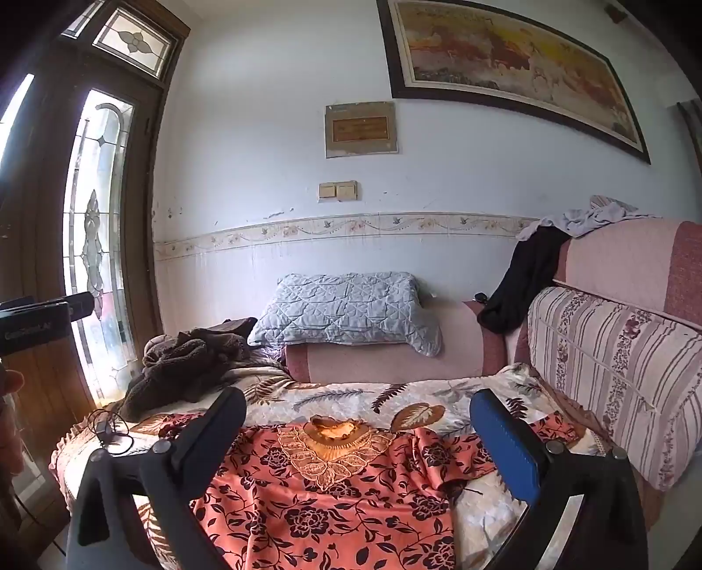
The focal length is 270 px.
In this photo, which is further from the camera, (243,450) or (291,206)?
(291,206)

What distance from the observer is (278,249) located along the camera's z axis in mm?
1182

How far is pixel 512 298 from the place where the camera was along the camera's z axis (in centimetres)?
86.0

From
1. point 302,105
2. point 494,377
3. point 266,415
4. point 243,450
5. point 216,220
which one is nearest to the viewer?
point 243,450

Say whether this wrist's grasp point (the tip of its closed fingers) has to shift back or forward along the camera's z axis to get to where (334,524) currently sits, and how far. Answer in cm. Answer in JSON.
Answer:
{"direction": "forward", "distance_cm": 21.0}

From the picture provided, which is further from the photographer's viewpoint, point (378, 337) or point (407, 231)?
point (407, 231)

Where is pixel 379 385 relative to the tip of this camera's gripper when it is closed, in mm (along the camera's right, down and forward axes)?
(76, 217, 750)

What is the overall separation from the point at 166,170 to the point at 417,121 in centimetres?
139.8

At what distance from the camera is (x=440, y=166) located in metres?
1.040

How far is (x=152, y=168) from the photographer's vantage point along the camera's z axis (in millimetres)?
1019

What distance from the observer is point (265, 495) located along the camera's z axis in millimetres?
374

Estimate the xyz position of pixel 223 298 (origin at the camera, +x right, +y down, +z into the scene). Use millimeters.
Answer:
(-678, -55, 1261)

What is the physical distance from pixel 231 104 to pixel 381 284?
49.85 inches

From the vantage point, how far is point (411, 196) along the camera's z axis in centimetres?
108.3

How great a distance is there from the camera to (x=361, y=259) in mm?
1158

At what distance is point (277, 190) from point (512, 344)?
3.907 ft

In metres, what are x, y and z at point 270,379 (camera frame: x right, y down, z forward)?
(-0.297, 0.243, 0.880)

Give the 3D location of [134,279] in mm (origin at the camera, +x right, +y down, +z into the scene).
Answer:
(-1134, -154, 1031)

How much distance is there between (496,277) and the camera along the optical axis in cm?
111.3

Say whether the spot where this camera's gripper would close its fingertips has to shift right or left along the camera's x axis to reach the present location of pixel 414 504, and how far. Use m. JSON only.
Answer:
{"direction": "right", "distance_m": 0.101}

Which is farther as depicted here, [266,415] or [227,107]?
[227,107]

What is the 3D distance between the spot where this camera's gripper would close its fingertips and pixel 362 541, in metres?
0.365

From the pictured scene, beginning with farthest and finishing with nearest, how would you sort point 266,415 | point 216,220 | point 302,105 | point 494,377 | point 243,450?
1. point 216,220
2. point 302,105
3. point 494,377
4. point 266,415
5. point 243,450

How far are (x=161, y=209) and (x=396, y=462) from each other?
1632 mm

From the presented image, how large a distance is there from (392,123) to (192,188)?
3.516 ft

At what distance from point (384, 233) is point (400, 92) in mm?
726

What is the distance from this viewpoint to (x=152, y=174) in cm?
103.2
